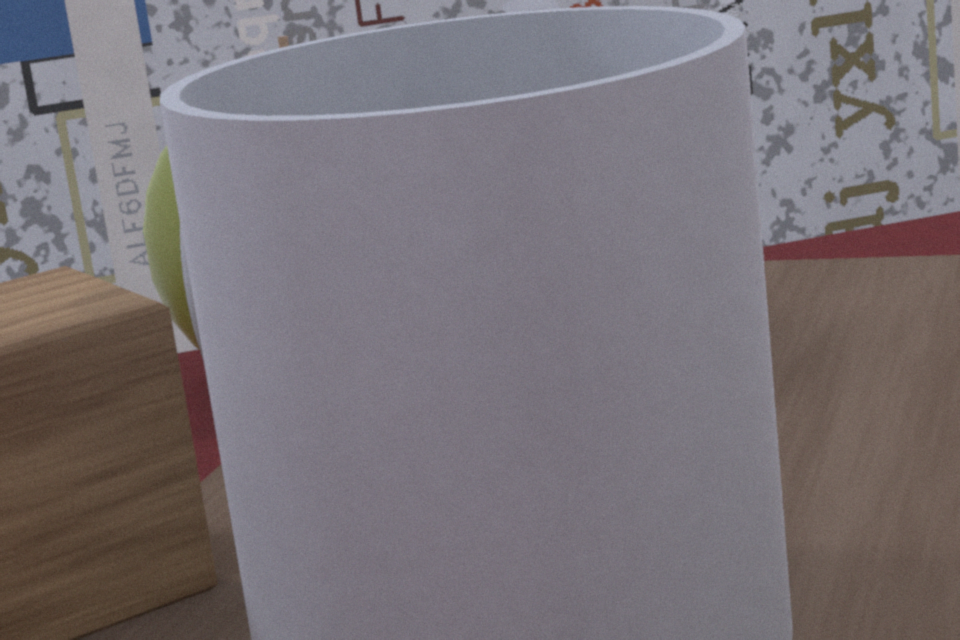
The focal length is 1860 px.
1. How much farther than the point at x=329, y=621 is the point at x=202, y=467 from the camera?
0.146 m
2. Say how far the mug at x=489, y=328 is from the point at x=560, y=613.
0.044 m
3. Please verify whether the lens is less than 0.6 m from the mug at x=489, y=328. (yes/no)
yes
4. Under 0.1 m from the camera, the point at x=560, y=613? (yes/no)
no
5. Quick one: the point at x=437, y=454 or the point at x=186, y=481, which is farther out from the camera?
the point at x=186, y=481
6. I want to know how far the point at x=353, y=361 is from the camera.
0.260 m
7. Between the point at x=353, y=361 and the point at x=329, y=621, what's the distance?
0.043 m
